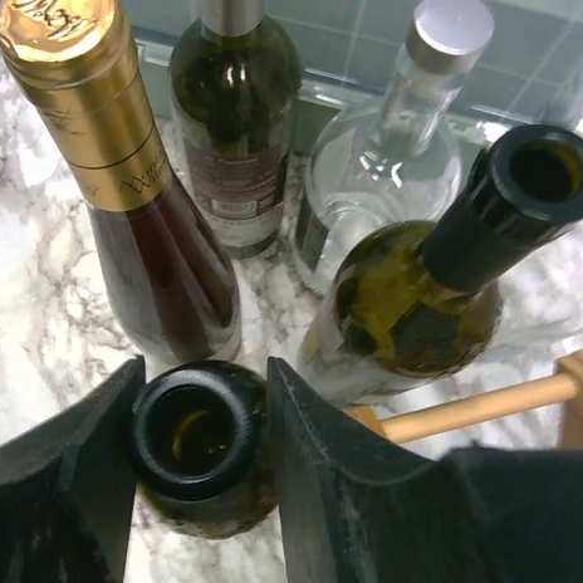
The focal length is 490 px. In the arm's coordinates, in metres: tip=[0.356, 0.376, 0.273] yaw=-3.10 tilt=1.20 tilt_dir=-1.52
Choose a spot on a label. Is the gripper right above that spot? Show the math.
Label: at (238, 189)
Going straight down, the gripper lands at: (207, 369)
Gap right in the picture ≈ 0.012 m
Gap up in the picture ≈ 0.141 m
Picture right, in the arm's axes = (cos(yaw), sin(yaw)) = (cos(-3.10), sin(-3.10)) = (-0.999, -0.042)
Picture up, in the arm's axes = (-sin(yaw), cos(yaw)) = (0.042, -0.999)
Move = gap right × picture right + gap up × picture up = 0.012 × (-0.999, -0.042) + 0.141 × (0.042, -0.999) = (-0.006, -0.141) m
Goal = tip + move = (0.356, 0.376) + (-0.006, -0.141) = (0.350, 0.235) m
Length of the move = √((-0.006)² + (-0.141)²) = 0.141 m
Lined up (within 0.02 m)? 0.141 ≥ 0.02, so no
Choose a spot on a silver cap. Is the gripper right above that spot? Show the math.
Silver cap: at (450, 32)
Going straight down, the gripper lands at: (207, 369)
Gap right in the picture ≈ 0.099 m
Gap up in the picture ≈ 0.138 m
Picture right, in the arm's axes = (cos(yaw), sin(yaw)) = (cos(-3.10), sin(-3.10)) = (-0.999, -0.042)
Picture up, in the arm's axes = (-sin(yaw), cos(yaw)) = (0.042, -0.999)
Move = gap right × picture right + gap up × picture up = 0.099 × (-0.999, -0.042) + 0.138 × (0.042, -0.999) = (-0.093, -0.142) m
Goal = tip + move = (0.356, 0.376) + (-0.093, -0.142) = (0.263, 0.234) m
Length of the move = √((-0.093)² + (-0.142)²) = 0.170 m
Lined up (within 0.02 m)? 0.170 ≥ 0.02, so no
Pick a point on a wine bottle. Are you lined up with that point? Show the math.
Wine bottle: at (411, 308)
Going straight down, the gripper lands at: (207, 369)
Gap right in the picture ≈ 0.078 m
Gap up in the picture ≈ 0.031 m
Picture right, in the arm's axes = (cos(yaw), sin(yaw)) = (cos(-3.10), sin(-3.10)) = (-0.999, -0.042)
Picture up, in the arm's axes = (-sin(yaw), cos(yaw)) = (0.042, -0.999)
Move = gap right × picture right + gap up × picture up = 0.078 × (-0.999, -0.042) + 0.031 × (0.042, -0.999) = (-0.077, -0.034) m
Goal = tip + move = (0.356, 0.376) + (-0.077, -0.034) = (0.279, 0.342) m
Length of the move = √((-0.077)² + (-0.034)²) = 0.084 m
Lined up (within 0.02 m)? 0.084 ≥ 0.02, so no
